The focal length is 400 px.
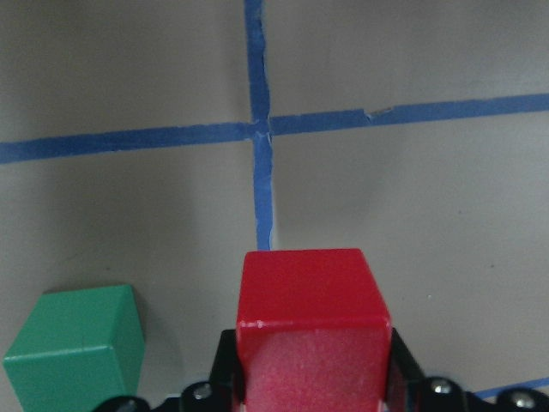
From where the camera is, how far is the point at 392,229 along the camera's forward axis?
241 mm

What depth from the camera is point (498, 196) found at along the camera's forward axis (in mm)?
245

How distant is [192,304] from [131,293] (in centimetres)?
3.6

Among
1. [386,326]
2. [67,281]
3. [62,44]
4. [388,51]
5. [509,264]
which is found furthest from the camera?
[509,264]

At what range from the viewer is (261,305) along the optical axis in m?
0.133

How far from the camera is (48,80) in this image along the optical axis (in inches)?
6.93

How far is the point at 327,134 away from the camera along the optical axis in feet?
0.684

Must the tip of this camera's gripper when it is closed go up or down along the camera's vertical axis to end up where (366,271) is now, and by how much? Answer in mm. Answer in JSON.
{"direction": "up", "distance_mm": 33}

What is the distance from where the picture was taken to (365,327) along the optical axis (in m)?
0.126

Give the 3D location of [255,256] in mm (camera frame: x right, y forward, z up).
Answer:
(-9, 161, -20)

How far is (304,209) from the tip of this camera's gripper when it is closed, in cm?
8.6

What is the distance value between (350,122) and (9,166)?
16.8 cm

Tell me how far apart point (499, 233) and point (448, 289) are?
49 mm

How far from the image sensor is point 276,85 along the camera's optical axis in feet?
0.636

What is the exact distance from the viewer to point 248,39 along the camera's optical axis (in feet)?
0.601

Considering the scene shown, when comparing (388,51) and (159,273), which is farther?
(159,273)

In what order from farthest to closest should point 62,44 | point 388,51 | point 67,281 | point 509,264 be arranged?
point 509,264 → point 67,281 → point 388,51 → point 62,44

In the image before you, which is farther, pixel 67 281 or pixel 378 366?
pixel 67 281

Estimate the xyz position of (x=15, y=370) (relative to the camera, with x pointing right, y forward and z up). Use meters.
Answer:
(-0.117, 0.177, -0.073)

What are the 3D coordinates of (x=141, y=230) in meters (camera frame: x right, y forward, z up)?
(-0.073, 0.213, -0.012)

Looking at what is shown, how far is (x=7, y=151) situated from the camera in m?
0.185

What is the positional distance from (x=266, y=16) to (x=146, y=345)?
0.651 ft

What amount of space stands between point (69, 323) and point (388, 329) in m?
0.155

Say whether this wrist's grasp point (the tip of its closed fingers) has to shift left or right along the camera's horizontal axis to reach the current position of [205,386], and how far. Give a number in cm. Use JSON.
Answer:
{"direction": "left", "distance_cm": 3.2}

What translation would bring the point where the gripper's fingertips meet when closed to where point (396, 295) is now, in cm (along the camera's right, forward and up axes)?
(6.7, 10.3, -0.1)

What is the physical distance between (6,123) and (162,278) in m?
0.109
